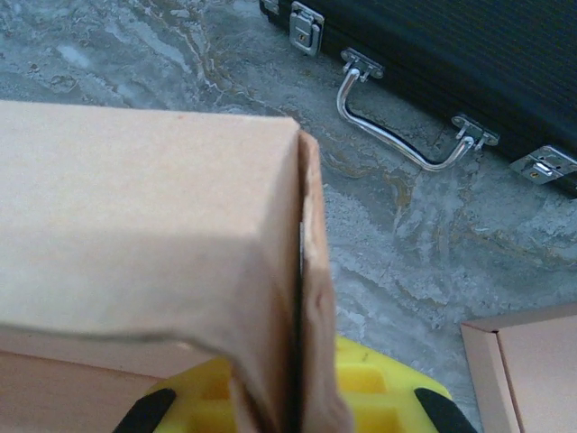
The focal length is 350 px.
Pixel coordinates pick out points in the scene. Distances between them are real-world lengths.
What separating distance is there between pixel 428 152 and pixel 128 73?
0.25 metres

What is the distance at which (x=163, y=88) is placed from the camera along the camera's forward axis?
11.39 inches

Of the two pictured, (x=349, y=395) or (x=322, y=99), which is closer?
(x=349, y=395)

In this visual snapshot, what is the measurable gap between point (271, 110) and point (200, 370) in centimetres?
24.3

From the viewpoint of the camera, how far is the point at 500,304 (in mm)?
255

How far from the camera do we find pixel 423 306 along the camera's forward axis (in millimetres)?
256

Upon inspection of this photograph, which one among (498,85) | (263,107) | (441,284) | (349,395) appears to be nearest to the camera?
(349,395)

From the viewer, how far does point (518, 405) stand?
0.20 meters

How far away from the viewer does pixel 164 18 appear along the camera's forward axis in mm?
301

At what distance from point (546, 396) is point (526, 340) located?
0.105 feet

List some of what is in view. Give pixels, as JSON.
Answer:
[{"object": "box", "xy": [135, 207]}]

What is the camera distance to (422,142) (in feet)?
0.91

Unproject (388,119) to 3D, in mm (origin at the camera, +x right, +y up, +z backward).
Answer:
(79, 78, -281)

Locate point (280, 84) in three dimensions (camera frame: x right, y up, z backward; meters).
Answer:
(-0.007, 0.109, -0.289)

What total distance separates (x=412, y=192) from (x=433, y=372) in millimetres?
131

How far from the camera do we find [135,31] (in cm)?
29.9

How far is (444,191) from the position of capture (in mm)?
271

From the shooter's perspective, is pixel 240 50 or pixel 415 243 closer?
pixel 415 243
